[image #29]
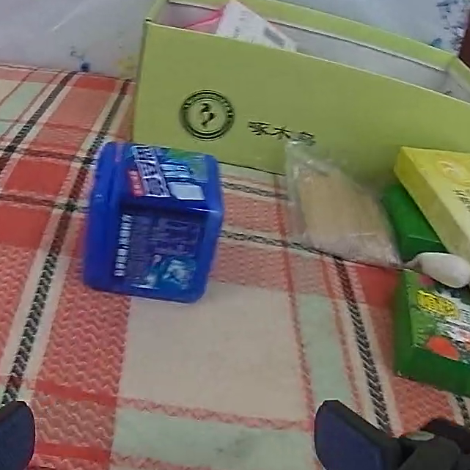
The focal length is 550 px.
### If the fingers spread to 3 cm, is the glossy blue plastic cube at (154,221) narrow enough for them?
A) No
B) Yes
A

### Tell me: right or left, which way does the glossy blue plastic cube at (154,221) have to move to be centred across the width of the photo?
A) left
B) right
B

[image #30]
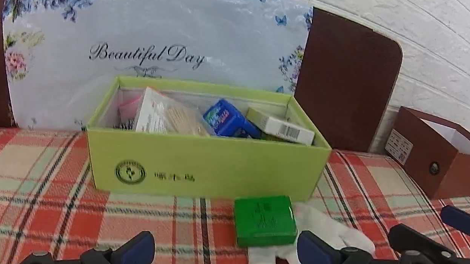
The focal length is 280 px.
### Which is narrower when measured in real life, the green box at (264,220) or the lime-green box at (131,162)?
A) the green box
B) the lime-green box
A

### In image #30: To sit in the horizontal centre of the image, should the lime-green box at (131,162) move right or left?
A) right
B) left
A

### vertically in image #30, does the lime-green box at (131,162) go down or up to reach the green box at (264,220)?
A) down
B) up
A

